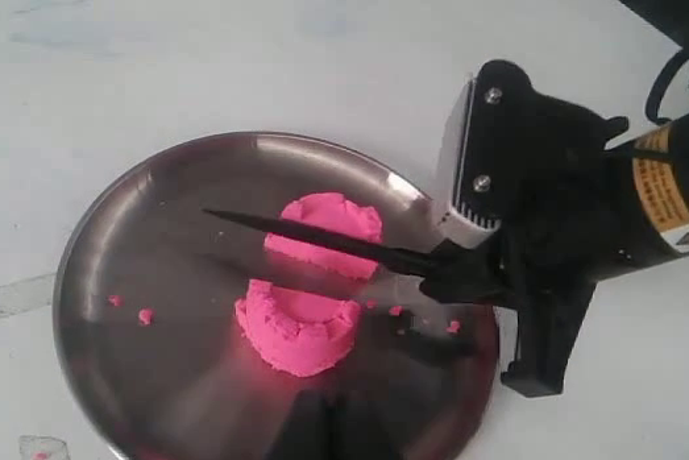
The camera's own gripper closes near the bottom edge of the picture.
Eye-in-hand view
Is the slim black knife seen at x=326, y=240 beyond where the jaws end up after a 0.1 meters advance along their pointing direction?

Yep

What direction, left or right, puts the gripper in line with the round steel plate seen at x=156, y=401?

Left

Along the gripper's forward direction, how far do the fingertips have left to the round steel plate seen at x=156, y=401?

0.194 meters

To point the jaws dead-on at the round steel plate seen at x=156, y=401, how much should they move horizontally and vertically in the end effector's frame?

Left by 0.090 meters / down by 0.114 meters

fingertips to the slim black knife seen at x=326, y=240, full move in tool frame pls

Left by 0.001 meters / down by 0.035 meters / forward by 0.222 meters

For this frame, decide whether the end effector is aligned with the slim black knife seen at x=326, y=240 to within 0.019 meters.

Nope

